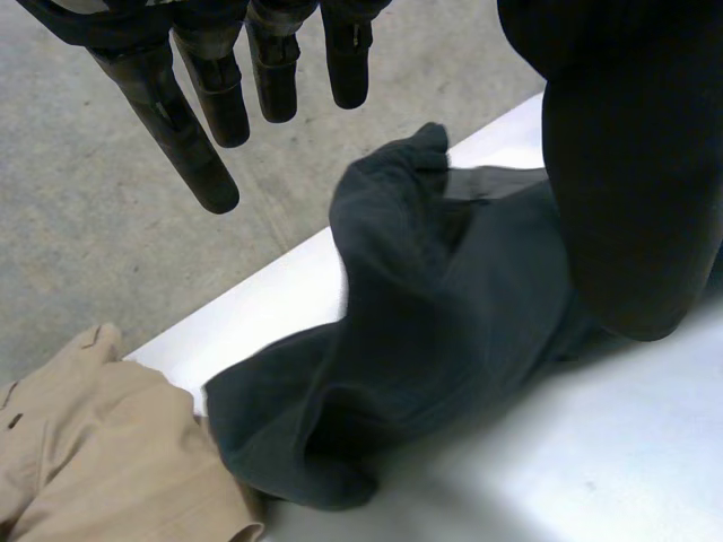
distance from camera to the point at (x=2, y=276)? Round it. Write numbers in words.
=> fifty-seven centimetres
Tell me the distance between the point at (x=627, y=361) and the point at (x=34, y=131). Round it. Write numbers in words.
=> sixty-nine centimetres
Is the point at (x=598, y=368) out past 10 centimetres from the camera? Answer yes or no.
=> yes
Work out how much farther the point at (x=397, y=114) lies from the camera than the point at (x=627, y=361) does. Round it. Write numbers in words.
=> fifty-one centimetres
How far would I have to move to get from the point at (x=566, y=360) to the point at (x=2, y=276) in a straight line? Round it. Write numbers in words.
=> sixty-seven centimetres
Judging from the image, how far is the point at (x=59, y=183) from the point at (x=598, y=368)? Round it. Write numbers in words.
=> sixty-five centimetres
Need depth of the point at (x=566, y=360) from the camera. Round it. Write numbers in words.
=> thirty-one centimetres
